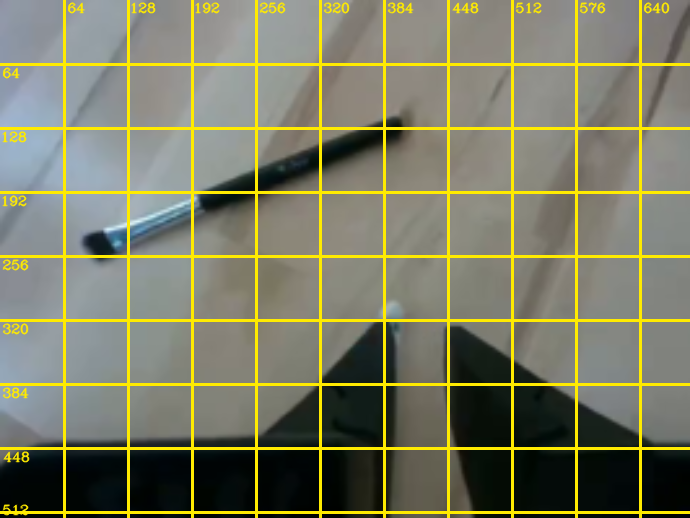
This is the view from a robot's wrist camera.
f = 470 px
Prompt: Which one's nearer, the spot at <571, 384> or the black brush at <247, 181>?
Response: The spot at <571, 384>.

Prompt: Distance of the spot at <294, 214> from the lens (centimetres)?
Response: ~18.1 centimetres.

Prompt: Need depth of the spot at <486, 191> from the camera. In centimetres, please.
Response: ~16.7 centimetres.

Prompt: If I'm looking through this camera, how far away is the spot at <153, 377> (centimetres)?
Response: ~17.4 centimetres.

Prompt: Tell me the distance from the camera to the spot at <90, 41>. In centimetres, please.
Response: ~23.1 centimetres.

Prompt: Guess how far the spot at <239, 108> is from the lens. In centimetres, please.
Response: ~20.1 centimetres.

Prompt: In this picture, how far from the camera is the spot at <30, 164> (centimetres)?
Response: ~21.6 centimetres.

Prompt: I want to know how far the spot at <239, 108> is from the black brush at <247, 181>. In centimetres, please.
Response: ~3.8 centimetres.

